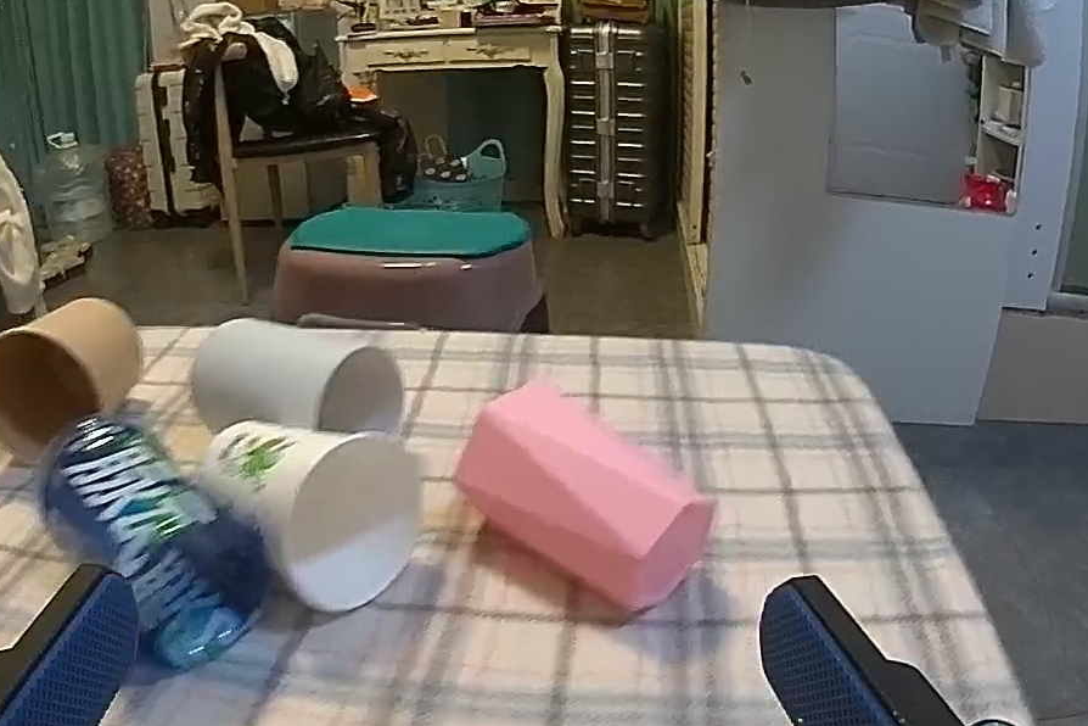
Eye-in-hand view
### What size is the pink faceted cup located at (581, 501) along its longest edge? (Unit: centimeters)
It's 10.7 cm long.

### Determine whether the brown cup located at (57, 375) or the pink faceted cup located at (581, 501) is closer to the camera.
I'd say the pink faceted cup.

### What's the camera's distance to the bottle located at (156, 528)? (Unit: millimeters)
239 mm.

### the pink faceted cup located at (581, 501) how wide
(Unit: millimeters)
Around 60 mm across.

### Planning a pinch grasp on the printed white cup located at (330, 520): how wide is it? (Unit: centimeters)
Close to 6.6 cm.

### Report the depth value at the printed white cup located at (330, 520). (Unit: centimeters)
Depth: 27.8 cm.

